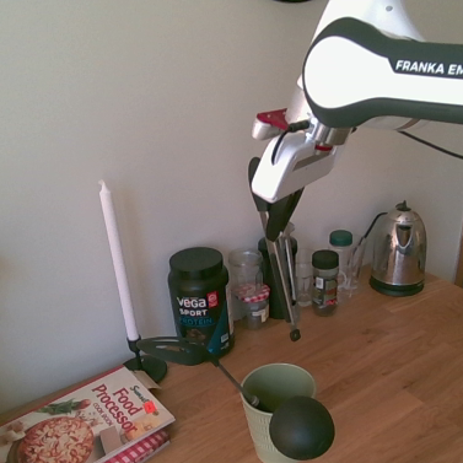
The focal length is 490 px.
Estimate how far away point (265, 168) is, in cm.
59.5
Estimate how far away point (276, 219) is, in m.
0.72
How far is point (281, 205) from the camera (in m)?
0.70
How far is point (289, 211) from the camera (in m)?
0.72
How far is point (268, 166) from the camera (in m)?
0.59
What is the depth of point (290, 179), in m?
0.62
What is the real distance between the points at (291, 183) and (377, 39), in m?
0.23
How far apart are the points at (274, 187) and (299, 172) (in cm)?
5.7
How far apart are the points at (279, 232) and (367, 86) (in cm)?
31.3
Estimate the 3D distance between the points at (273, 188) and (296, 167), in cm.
4.8
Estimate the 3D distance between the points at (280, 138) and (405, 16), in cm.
18.8
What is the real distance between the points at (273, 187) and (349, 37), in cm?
19.7
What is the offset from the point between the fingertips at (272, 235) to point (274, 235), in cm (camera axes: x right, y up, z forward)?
0.4, -0.1, -1.2
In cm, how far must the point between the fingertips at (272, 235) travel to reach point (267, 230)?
1.3
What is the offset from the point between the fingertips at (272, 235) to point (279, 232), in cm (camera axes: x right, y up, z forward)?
1.1, 0.2, -1.4
